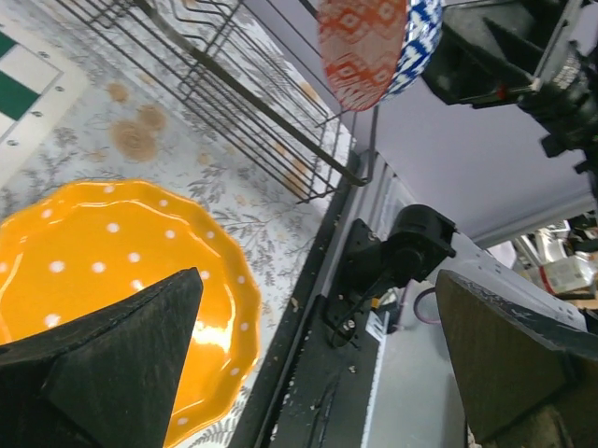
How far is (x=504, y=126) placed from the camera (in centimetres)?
68.4

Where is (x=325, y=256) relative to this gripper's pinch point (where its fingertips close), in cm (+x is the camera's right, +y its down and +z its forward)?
(3.1, 2.4, 39.9)

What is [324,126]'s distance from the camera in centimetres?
68.5

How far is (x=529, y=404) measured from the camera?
79mm

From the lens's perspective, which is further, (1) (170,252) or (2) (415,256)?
(2) (415,256)

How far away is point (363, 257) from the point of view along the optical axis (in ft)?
1.732

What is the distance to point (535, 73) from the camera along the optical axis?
269 mm

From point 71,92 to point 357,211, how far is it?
0.413m

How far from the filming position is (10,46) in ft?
1.172

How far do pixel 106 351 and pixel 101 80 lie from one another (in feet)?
1.295

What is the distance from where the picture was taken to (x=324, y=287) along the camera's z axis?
50.6cm

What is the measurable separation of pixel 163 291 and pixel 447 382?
2.056 ft

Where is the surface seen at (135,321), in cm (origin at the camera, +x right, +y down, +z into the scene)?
(-4.0, 2.4, 10.0)

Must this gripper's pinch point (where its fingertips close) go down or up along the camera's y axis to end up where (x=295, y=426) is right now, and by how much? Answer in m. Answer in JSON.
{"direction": "down", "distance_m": 0.182}

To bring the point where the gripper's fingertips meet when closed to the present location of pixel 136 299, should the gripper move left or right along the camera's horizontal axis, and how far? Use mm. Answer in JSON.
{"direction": "left", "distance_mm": 51}

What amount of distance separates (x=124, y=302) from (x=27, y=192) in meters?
0.269

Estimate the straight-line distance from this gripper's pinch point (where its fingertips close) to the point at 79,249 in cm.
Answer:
21.0

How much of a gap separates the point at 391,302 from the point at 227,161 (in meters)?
0.312

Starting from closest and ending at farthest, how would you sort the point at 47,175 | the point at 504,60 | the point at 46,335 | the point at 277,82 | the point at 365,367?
the point at 46,335
the point at 504,60
the point at 47,175
the point at 365,367
the point at 277,82

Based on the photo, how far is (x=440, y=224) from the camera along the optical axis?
48.3 cm

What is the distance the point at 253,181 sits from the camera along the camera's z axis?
1.654ft

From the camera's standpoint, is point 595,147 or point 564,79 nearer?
point 564,79

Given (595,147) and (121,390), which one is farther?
(595,147)

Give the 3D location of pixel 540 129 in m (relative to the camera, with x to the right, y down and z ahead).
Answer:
(0.417, -0.164, 0.667)

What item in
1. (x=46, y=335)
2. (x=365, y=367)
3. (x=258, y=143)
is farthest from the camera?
(x=258, y=143)

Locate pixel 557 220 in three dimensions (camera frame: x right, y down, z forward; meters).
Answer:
(0.486, -0.006, 0.724)

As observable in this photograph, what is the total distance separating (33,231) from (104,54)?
0.787ft
